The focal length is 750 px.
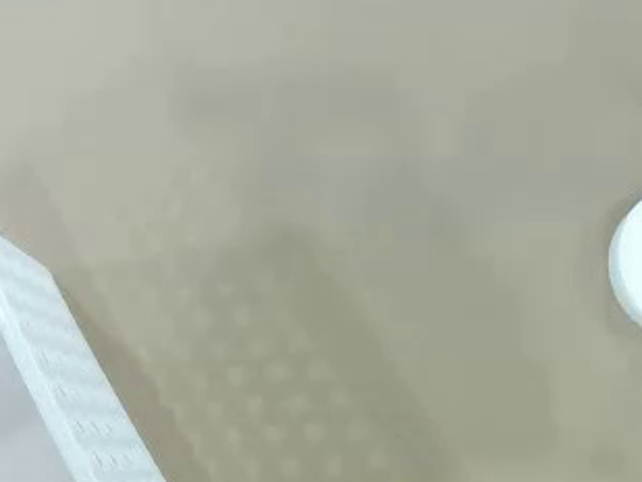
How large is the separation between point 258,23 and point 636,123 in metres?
0.150

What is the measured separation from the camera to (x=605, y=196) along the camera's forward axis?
255 millimetres

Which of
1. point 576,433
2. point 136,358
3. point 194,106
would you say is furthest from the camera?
point 194,106

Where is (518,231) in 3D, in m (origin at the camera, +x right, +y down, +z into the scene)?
(0.068, -0.004, 0.256)

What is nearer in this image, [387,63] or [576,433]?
[576,433]

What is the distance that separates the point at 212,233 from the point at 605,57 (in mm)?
162

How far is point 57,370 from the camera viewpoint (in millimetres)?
213

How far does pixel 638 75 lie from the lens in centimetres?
26.4

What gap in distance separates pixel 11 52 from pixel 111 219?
9.9 cm

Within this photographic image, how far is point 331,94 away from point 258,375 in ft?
0.350

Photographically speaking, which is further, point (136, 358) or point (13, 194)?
point (13, 194)

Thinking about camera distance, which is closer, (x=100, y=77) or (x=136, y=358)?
(x=136, y=358)

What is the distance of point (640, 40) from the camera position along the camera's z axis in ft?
0.878

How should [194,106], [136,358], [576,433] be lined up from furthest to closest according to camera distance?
[194,106]
[136,358]
[576,433]

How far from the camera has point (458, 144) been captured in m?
0.267

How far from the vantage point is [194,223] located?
0.901 ft

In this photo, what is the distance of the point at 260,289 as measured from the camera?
0.868 feet

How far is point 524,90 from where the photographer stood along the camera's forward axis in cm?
26.9

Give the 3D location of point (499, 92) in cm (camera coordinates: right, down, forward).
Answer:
(6.5, -5.6, 27.0)

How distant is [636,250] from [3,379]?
0.237m

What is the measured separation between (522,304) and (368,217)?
0.203ft

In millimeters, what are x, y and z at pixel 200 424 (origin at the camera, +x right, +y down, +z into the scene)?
(-43, 64, 256)

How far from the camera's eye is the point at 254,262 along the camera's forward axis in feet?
0.877
